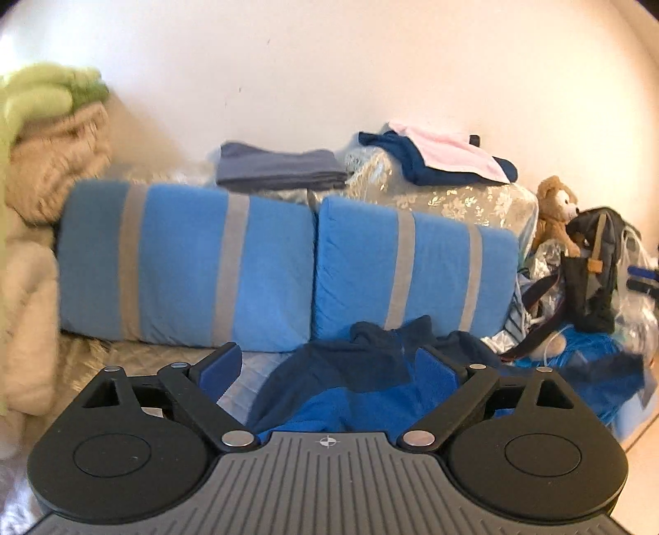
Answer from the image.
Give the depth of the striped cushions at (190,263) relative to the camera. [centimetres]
53.1 centimetres
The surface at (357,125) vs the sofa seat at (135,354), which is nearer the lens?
the sofa seat at (135,354)
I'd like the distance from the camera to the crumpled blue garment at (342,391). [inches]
21.0 inches
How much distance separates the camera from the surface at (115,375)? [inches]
3.0 inches
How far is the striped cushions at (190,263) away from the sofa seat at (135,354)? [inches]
9.2 inches
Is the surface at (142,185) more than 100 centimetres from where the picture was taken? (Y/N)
N
